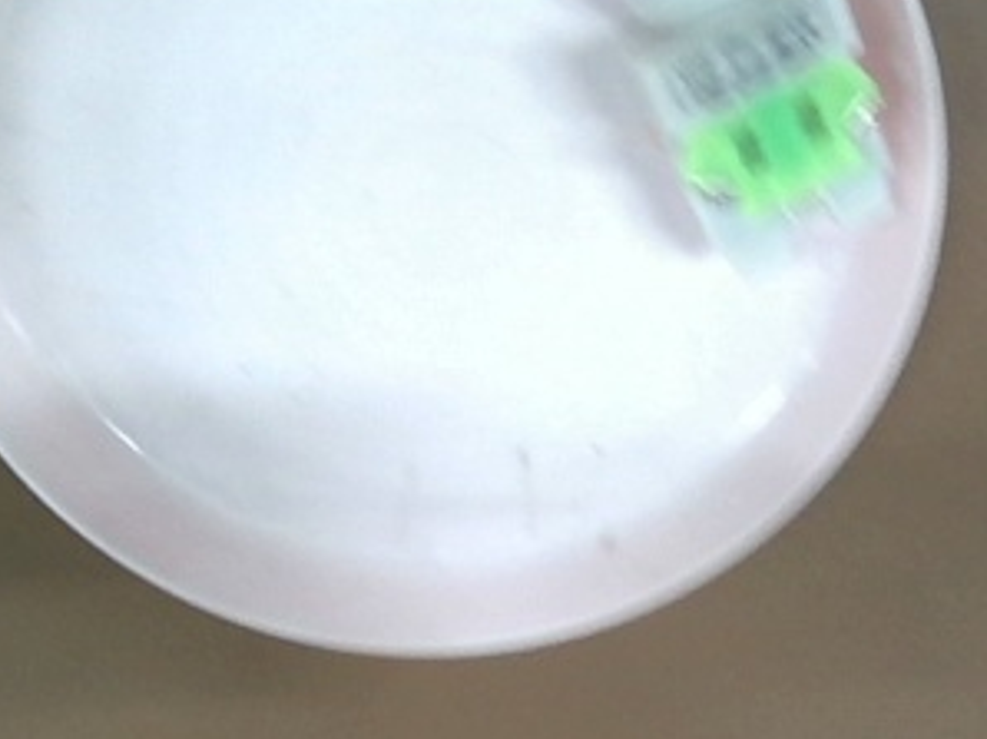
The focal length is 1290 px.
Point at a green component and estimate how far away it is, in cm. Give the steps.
Position in the image: (786, 147)
Edge pixels: (702, 195), (880, 98)
Size in the image = sqrt((880 - 702)^2 + (195 - 98)^2) = 203 px
Actual size ≈ 3.5 cm
Distance = focal length * actual size / size in the image = 1290 * 3.5 / 203 = 22.2 cm
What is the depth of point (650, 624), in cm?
30.3
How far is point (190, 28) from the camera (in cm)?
22.2
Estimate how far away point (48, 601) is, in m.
0.27
